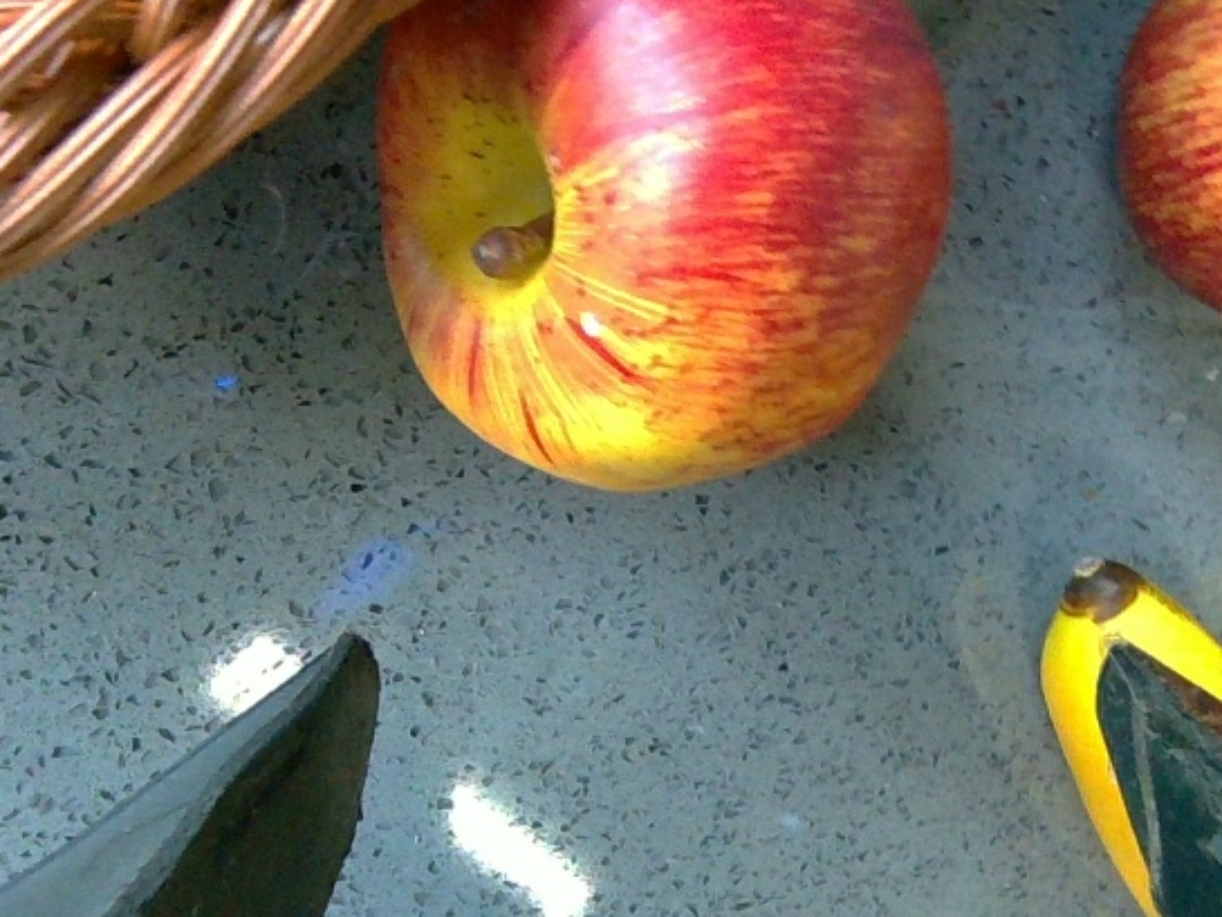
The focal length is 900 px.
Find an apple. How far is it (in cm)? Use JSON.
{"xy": [662, 200], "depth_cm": 8.4}
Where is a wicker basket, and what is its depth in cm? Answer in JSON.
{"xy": [137, 63], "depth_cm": 7.5}
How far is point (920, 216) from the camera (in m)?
0.10
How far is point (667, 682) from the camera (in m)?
0.18
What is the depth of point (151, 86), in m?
0.07
